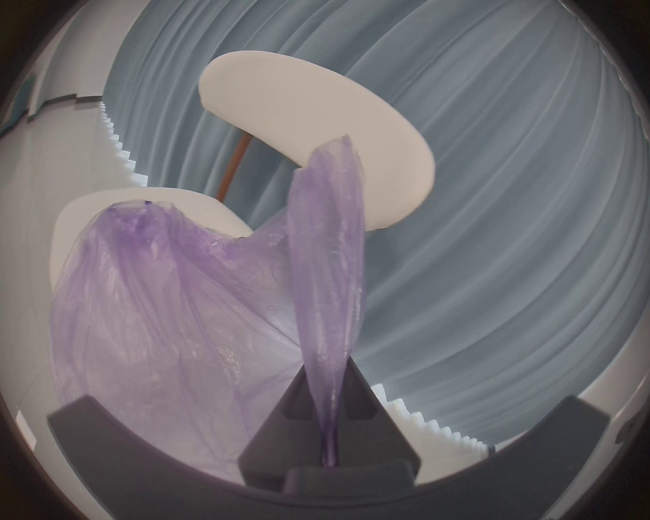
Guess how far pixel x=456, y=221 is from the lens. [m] 0.348 m
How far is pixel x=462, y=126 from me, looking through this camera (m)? 0.294 m
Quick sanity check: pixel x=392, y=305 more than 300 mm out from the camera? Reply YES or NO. YES
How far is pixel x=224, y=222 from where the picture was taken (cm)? 34.9 cm
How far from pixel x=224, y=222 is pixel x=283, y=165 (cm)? 20.6 cm
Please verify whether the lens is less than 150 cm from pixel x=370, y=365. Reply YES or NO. YES
